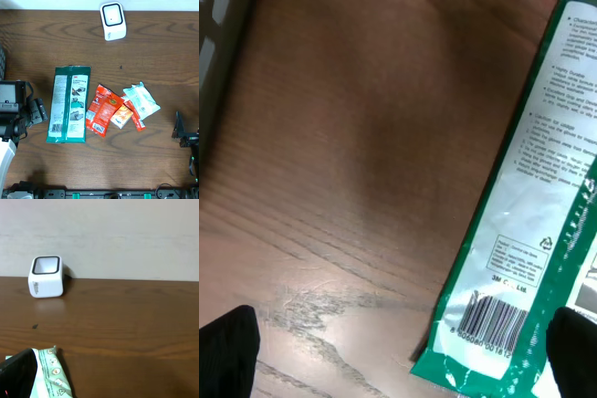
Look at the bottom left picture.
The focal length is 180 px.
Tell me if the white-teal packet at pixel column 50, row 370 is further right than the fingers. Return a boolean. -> False
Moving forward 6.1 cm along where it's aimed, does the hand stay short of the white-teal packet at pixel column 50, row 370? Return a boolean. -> True
